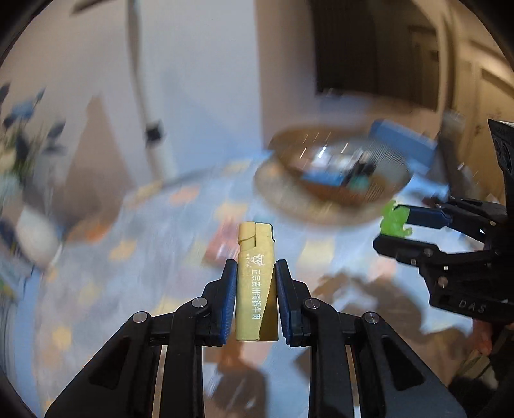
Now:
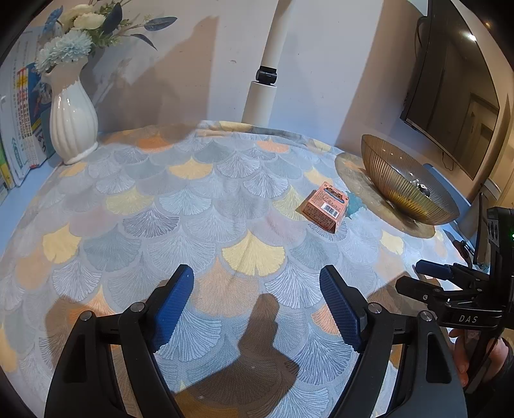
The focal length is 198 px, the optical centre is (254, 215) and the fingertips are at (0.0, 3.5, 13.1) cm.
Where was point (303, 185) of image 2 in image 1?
[209, 229]
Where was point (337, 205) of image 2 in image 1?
[231, 244]
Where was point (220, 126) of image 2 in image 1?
[138, 194]
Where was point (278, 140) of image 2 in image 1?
[190, 183]
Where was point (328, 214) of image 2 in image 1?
[224, 256]
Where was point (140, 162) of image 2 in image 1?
[90, 256]
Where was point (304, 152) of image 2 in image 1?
[217, 183]
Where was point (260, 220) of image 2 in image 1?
[171, 282]
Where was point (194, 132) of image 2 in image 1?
[122, 209]
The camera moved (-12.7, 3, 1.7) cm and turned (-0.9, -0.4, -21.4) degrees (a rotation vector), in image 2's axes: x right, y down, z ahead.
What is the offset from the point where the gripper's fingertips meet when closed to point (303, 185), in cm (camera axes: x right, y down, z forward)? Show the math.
Same point in image 1: (209, 229)
Lens distortion: small
Corrected for the turn = (209, 229) rotated by (0.9, 0.4, 21.4) degrees = (209, 209)
Parallax in x = 209 − 303 = -94 px
Pixels from centre = 209 − 254 = -45 px
Depth = (focal length × move right − pixels from centre × move ahead) ÷ parallax = (198 × (-12.7) − (-45) × 1.7) ÷ (-94) = (-2514.6 − (-76.5)) ÷ (-94) = -2438.1 ÷ (-94) = 25.9 cm
Right of the camera = (x − centre x) × depth ÷ focal length = (303 − 254) × 25.9 ÷ 198 = 6.4 cm
Down from the camera = (y − centre y) × depth ÷ focal length = (185 − 215) × 25.9 ÷ 198 = -3.9 cm
Offset = (right, down, depth) − fingertips = (6.4, -3.9, 25.9) − (0.0, 3.5, 13.1) = (6.4, -7.4, 12.8) cm
Between the fingers? no
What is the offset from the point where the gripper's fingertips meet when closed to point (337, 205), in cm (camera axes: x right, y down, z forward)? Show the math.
Same point in image 1: (231, 244)
Lens distortion: small
Corrected for the turn = (231, 244) rotated by (0.9, 0.4, 21.4) degrees = (224, 231)
Parallax in x = 224 − 337 = -113 px
Pixels from centre = 224 − 254 = -30 px
Depth = (focal length × move right − pixels from centre × move ahead) ÷ parallax = (198 × (-12.7) − (-30) × 1.7) ÷ (-113) = (-2514.6 − (-51)) ÷ (-113) = -2463.6 ÷ (-113) = 21.8 cm
Right of the camera ≈ 9.7 cm
Down from the camera ≈ -1.1 cm
Offset = (right, down, depth) − fingertips = (9.7, -1.1, 21.8) − (0.0, 3.5, 13.1) = (9.7, -4.6, 8.7) cm
Between the fingers? no
